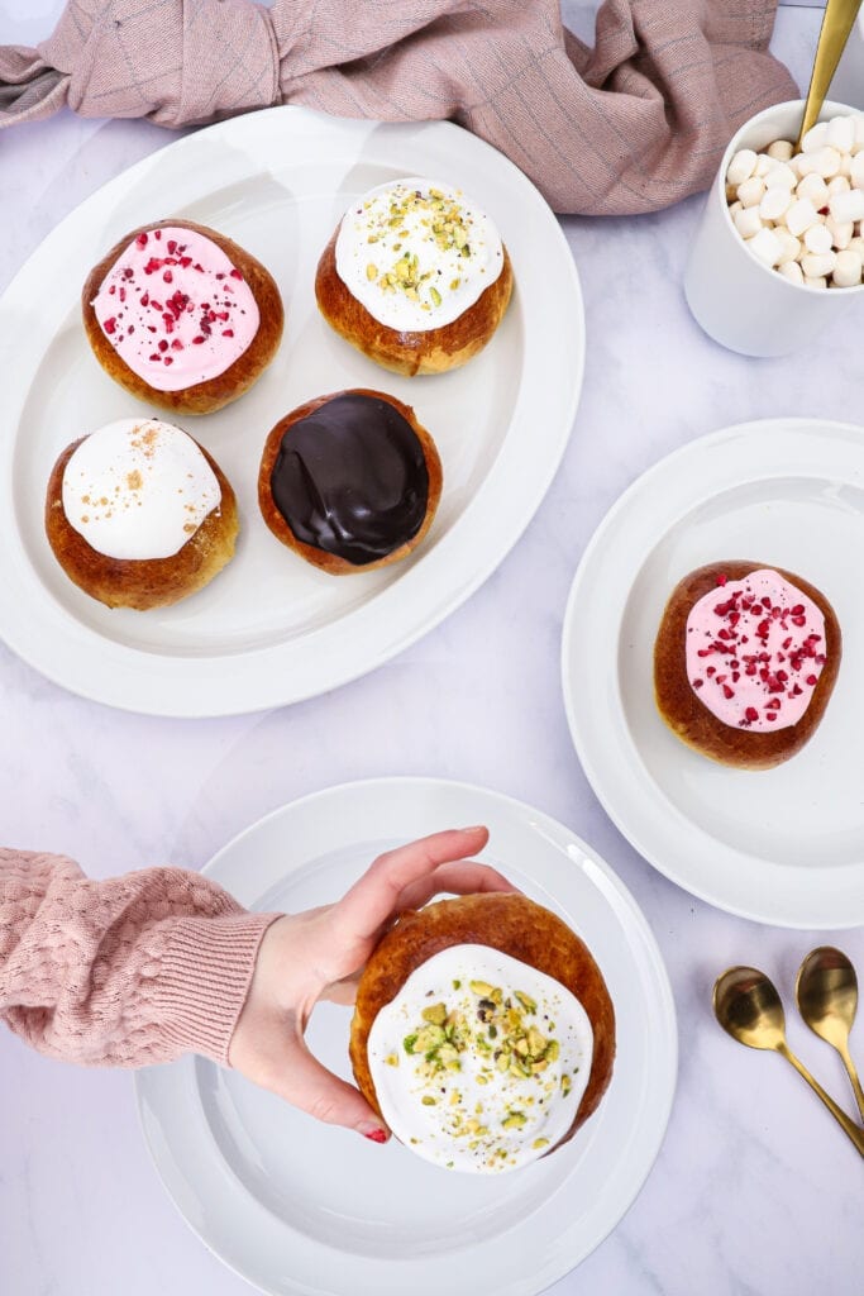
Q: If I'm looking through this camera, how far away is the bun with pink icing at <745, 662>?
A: 630 mm
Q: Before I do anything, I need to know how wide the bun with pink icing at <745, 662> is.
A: 87 mm
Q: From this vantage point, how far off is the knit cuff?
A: 586 mm
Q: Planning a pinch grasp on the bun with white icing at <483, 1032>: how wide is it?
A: 96 mm
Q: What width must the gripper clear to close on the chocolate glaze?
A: 68 mm
